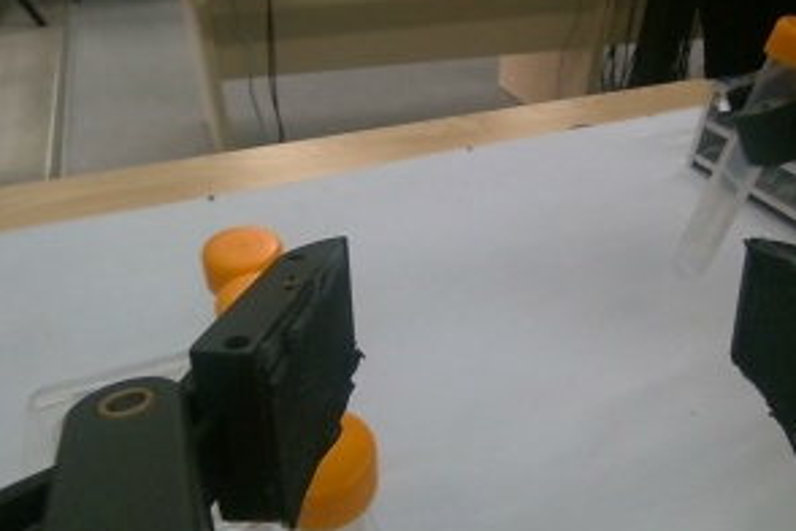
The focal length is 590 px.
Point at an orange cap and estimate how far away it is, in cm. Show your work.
Pixel: (342, 489)
Endpoints: (325, 529), (368, 430)
Size in pixels = sqrt((368 - 325)**2 + (529 - 430)**2) = 108 px
Real size ~ 1.9 cm
Depth = focal length * real size / size in pixels = 590 * 1.9 / 108 = 10.4 cm
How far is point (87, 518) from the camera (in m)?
0.049
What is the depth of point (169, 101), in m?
2.139
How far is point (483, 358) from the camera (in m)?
0.299
